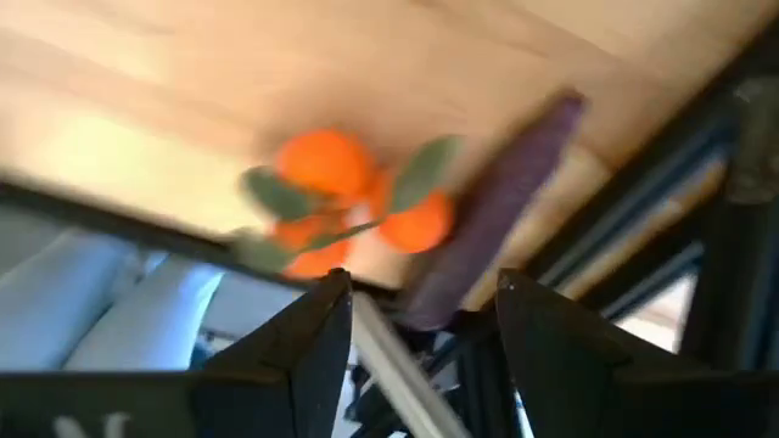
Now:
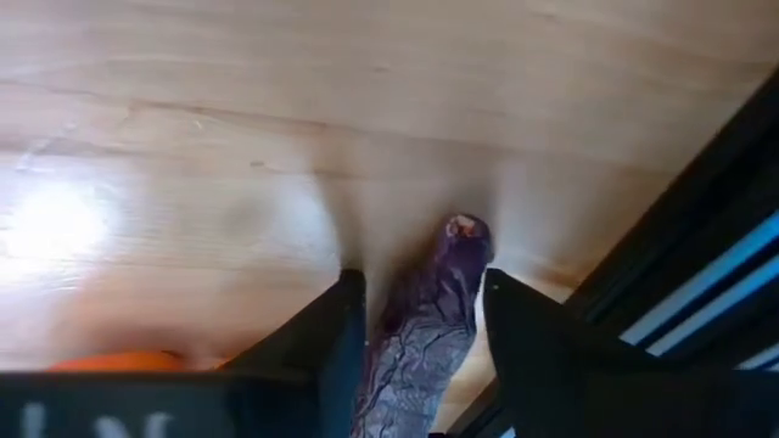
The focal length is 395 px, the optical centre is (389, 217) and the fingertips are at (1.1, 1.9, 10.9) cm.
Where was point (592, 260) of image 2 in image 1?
[626, 152]
